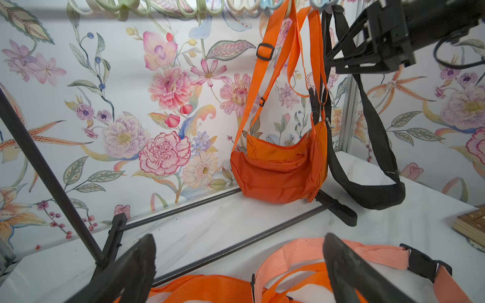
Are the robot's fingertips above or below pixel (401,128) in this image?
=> Below.
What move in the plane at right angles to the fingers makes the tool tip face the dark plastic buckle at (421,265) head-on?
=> Right 31.9 centimeters / down 21.9 centimeters.
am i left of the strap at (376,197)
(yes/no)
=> Yes.
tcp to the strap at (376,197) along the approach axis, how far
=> 22.0 centimeters.
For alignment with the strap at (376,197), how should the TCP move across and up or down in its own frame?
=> Right 29.5 centimeters / down 16.8 centimeters.
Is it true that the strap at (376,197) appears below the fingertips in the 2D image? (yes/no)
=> No.
